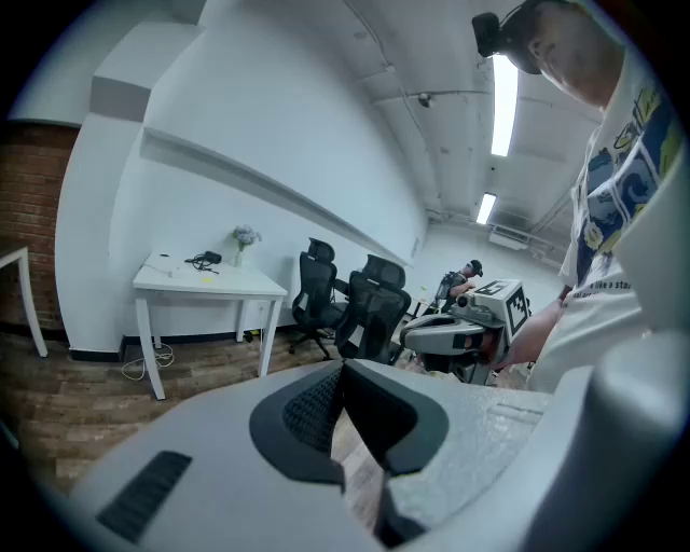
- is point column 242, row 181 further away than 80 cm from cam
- yes
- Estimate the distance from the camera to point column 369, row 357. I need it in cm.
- The picture puts point column 369, row 357 at a depth of 119 cm.
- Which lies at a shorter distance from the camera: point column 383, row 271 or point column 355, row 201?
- Of point column 383, row 271 and point column 355, row 201, the camera is closer to point column 383, row 271.
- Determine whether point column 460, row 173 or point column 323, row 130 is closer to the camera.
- Of point column 460, row 173 and point column 323, row 130, the shallower in depth is point column 323, row 130.
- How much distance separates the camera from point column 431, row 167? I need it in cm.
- Point column 431, row 167 appears at a camera distance of 269 cm.
